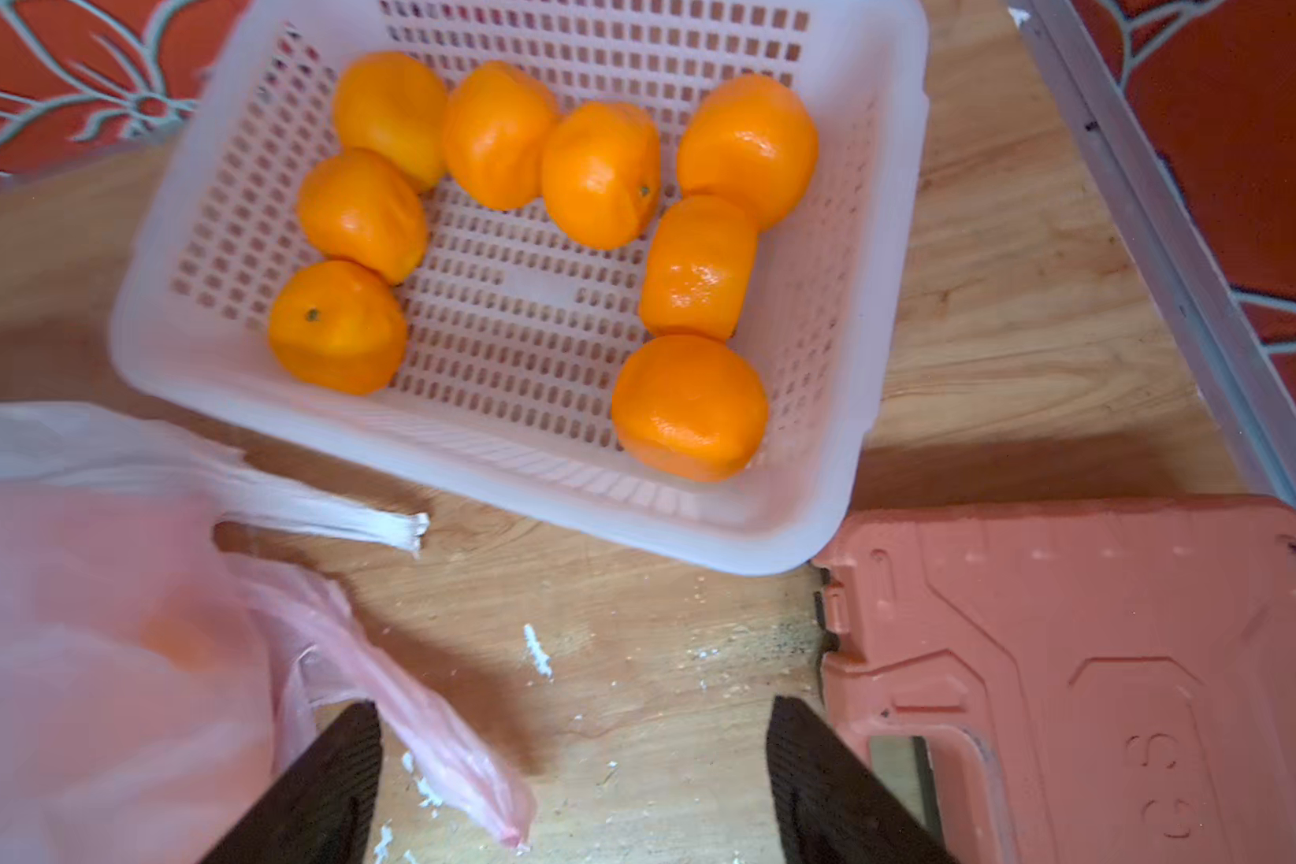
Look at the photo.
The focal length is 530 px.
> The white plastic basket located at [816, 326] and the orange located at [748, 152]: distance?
97 mm
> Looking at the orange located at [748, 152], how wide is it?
69 mm
